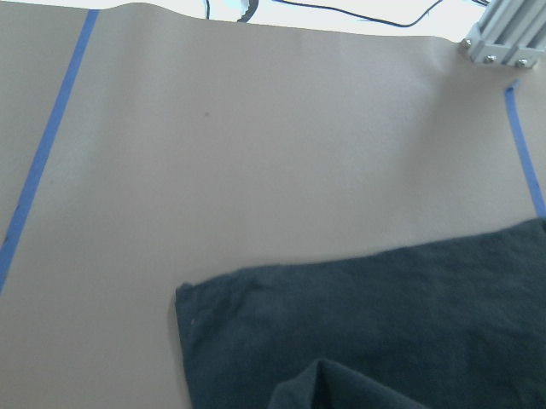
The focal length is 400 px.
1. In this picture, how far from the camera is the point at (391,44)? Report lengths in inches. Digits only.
15.4
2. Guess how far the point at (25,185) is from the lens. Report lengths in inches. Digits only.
11.5
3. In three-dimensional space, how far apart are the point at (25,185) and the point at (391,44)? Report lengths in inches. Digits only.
13.6
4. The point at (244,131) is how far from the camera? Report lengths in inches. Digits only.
13.0
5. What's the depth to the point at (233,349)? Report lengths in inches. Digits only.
9.7
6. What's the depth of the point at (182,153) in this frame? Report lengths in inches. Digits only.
12.4
